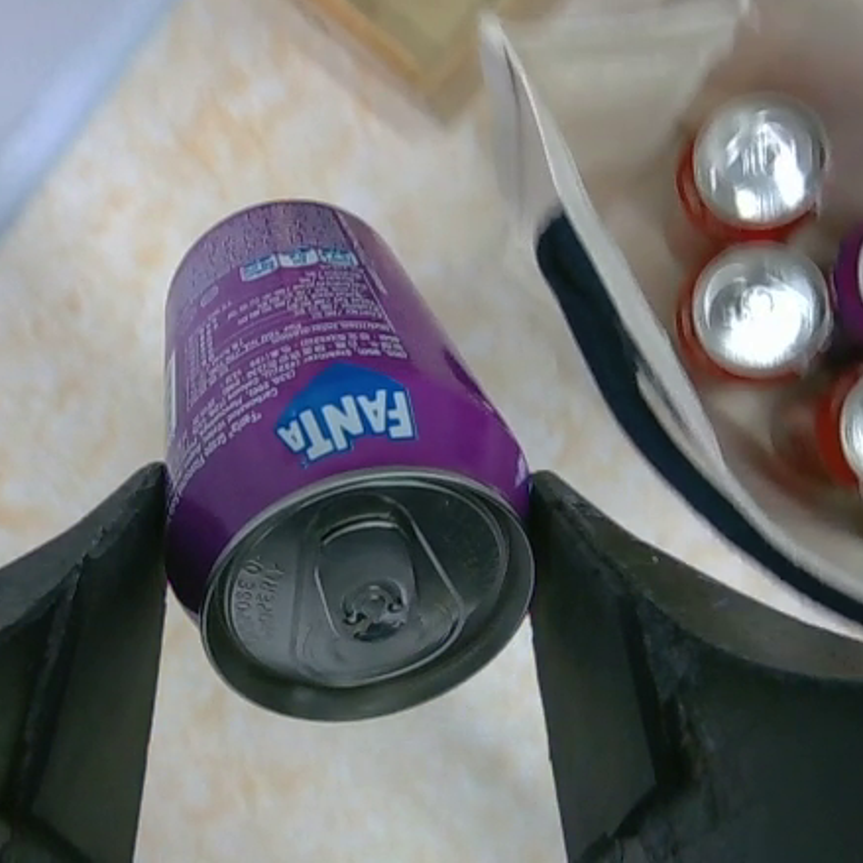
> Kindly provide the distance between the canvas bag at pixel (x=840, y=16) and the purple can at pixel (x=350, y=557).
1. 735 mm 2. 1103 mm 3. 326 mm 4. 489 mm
3.
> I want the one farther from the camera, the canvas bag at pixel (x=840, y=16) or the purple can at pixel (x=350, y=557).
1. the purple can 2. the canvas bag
2.
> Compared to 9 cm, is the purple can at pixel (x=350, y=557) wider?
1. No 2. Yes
1.
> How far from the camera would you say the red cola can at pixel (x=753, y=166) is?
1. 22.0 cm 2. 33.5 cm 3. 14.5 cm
2.
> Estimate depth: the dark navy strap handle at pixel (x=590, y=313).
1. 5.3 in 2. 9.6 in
2.
